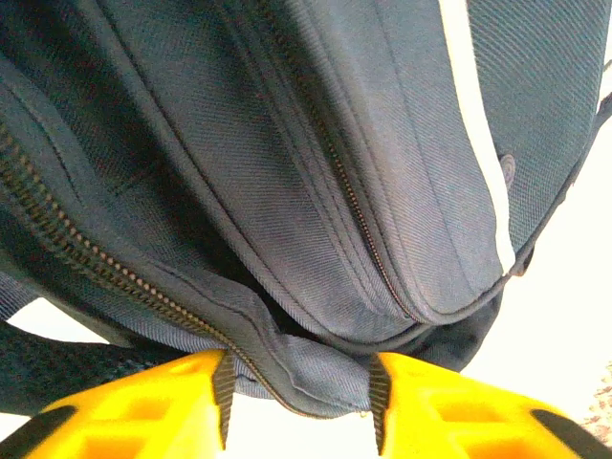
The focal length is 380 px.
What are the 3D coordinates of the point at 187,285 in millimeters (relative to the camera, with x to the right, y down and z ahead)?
(-25, 12, 86)

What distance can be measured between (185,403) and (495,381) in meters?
0.515

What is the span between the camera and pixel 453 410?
73 mm

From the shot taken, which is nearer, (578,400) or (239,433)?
(239,433)

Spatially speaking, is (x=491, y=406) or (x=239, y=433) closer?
(x=491, y=406)

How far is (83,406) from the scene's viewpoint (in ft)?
0.210

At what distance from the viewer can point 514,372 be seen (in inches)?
20.08

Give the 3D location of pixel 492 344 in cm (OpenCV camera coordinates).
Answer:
(22.9, 13.2, 44.1)

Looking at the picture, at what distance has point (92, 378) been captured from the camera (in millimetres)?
94

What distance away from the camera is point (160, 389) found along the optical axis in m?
0.072

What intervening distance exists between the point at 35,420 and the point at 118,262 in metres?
0.030

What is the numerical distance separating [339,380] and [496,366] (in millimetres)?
431

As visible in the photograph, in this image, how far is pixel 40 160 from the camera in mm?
66

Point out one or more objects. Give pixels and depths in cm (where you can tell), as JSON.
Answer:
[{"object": "backpack", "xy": [288, 191]}, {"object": "zipper", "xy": [97, 269], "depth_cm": 7.6}]

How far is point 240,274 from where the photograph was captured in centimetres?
11.3

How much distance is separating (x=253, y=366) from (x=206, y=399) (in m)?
0.031

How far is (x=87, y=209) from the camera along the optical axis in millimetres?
73

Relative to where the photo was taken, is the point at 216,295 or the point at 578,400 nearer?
the point at 216,295
